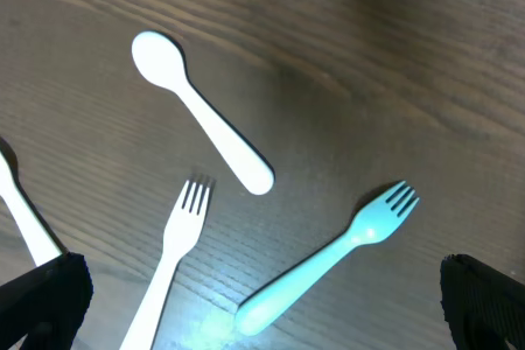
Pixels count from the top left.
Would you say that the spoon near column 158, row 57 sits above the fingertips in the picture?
yes
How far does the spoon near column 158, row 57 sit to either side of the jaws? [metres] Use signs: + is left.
0.080
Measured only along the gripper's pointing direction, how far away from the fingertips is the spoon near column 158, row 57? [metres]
0.224
